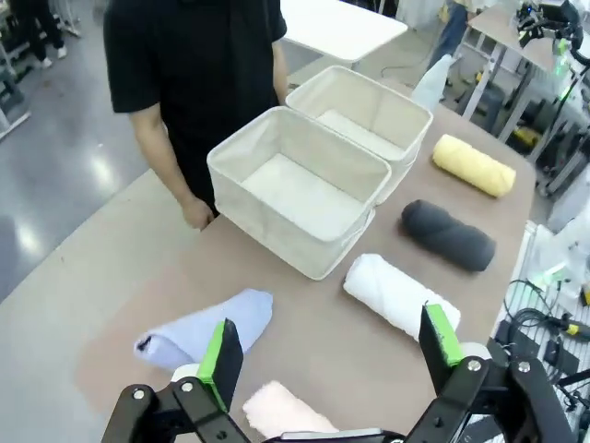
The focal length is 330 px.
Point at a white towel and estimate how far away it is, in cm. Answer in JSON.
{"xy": [373, 281], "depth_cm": 53.9}
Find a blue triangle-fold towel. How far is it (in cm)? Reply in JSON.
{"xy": [177, 343], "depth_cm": 37.1}
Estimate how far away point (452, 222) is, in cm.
61.2
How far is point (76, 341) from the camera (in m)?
1.276
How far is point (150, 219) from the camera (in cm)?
168.2
